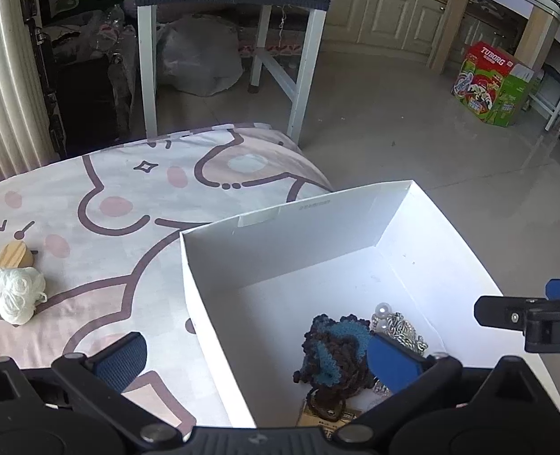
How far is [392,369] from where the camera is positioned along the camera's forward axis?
0.113 metres

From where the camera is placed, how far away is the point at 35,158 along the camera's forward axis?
462mm

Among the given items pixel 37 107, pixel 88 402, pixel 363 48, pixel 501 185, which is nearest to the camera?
pixel 88 402

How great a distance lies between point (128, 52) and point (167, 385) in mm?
788

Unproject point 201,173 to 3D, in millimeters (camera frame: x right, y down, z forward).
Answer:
(-117, -82, 490)

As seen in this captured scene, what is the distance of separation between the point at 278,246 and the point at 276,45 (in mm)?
1080

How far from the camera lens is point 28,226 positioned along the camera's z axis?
37.0cm

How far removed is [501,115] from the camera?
134.6 centimetres

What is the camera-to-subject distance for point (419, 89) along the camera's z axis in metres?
1.423

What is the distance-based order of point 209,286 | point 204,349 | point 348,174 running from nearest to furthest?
point 204,349 < point 209,286 < point 348,174

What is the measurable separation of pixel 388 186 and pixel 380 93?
1.086 m

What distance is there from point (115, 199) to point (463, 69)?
5.607 feet

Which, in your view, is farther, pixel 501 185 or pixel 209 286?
pixel 501 185

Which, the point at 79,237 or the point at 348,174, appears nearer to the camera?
the point at 79,237

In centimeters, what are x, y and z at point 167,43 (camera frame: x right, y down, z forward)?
(-33.1, -57.4, 87.8)

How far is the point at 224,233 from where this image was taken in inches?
10.97

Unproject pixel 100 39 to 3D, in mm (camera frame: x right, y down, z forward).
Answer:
(-453, -507, 682)

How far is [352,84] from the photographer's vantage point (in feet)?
4.133

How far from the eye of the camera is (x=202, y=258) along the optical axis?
28.8 cm

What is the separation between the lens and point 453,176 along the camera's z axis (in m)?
0.945

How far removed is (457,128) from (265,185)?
1118 millimetres

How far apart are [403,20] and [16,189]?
6.297 feet
